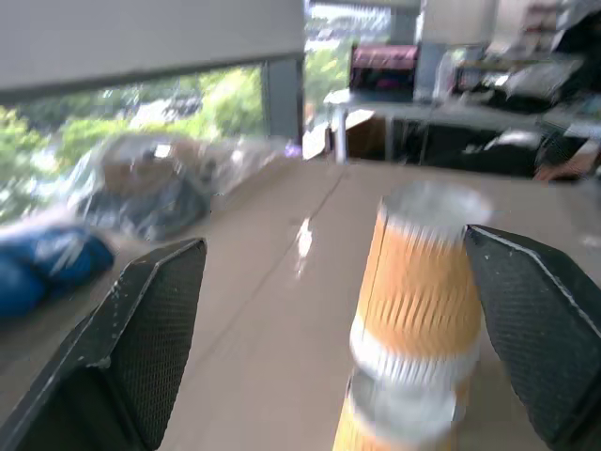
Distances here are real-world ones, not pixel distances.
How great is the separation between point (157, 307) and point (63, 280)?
1.166 ft

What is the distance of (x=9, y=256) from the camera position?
33.2 cm

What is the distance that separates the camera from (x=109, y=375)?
0.057 meters

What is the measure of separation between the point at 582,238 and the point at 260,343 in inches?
16.70

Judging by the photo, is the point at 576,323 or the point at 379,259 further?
the point at 379,259

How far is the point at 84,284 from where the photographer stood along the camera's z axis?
15.32 inches

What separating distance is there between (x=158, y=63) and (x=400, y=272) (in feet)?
2.846

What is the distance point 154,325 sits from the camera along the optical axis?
0.225 ft

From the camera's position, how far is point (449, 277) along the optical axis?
5.89 inches

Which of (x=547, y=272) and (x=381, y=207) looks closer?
(x=547, y=272)

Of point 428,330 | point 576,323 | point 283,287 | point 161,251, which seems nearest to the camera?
point 576,323

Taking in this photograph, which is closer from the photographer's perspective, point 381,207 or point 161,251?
point 161,251

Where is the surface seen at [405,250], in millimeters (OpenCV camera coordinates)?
(43, 9, 152)

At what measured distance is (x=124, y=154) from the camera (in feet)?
1.718

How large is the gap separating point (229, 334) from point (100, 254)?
0.187 metres

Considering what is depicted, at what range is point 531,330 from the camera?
7.2cm

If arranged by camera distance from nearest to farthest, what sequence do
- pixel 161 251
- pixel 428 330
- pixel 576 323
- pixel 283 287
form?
pixel 576 323 < pixel 161 251 < pixel 428 330 < pixel 283 287

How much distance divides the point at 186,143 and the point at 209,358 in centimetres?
40.1

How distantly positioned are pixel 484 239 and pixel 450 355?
93mm

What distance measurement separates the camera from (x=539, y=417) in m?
0.070

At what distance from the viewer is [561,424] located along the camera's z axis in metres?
0.064

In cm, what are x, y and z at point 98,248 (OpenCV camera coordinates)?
(-22.5, 2.2, 40.2)

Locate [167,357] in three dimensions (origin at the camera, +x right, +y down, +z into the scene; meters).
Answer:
(-0.027, 0.026, 0.073)
